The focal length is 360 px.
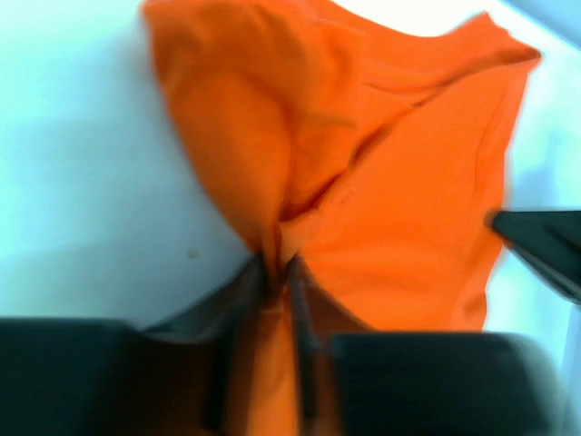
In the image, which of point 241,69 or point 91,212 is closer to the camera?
point 91,212

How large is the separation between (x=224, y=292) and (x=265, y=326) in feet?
0.179

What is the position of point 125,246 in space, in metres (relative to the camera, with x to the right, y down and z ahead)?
(-0.054, 0.009, 0.117)

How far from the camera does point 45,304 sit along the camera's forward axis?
0.345ft

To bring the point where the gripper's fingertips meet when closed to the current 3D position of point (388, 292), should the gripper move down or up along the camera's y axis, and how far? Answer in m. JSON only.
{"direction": "down", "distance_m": 0.023}

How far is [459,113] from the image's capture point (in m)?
0.229

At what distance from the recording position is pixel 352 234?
0.178 meters

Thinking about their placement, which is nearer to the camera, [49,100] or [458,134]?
[49,100]

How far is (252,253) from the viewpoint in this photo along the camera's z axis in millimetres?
147

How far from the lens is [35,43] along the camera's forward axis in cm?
9.4

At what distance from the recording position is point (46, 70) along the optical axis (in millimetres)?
97

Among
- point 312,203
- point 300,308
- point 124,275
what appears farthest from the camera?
point 312,203

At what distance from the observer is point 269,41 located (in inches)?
5.14

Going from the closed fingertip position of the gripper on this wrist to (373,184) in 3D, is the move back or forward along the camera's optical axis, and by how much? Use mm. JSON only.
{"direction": "forward", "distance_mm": 36}

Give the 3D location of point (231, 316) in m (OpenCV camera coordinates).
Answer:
(-0.014, 0.023, 0.084)

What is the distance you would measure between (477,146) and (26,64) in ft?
0.843

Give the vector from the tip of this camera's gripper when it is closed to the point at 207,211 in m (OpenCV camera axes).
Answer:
(-0.024, -0.021, -0.017)

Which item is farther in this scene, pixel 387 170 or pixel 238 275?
pixel 387 170

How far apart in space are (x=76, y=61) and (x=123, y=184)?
0.037 metres

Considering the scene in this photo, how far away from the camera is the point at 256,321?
0.128 meters

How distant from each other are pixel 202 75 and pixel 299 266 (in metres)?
0.074

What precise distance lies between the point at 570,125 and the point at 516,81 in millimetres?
154

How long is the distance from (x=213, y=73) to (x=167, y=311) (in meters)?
0.086

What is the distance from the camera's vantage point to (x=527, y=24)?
272 millimetres

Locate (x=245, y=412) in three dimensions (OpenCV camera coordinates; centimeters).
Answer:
(-1.4, 6.0, 10.9)

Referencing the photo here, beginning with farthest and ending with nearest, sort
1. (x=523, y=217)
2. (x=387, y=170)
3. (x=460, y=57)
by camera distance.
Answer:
(x=523, y=217) → (x=460, y=57) → (x=387, y=170)

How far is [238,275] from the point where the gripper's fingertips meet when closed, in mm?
33
